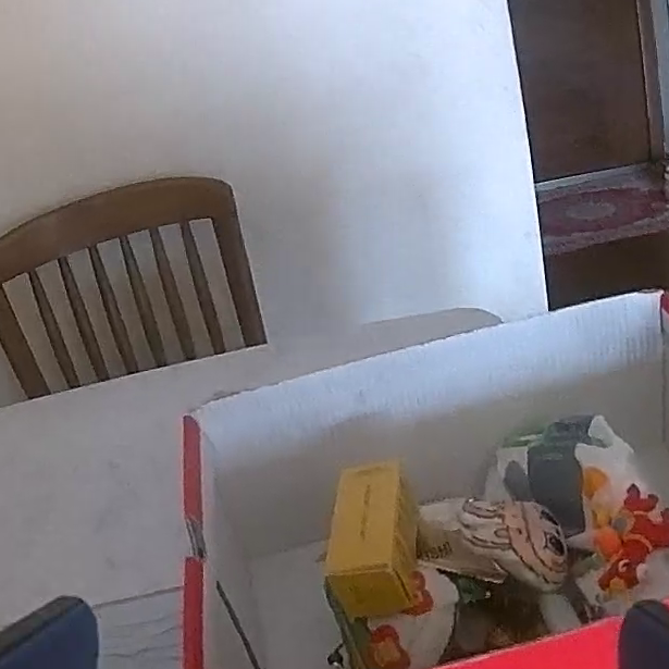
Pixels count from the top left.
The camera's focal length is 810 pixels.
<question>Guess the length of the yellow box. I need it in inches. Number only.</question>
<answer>2.9</answer>
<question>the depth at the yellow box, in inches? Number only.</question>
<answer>13.4</answer>
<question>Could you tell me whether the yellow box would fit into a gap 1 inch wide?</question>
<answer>nope</answer>
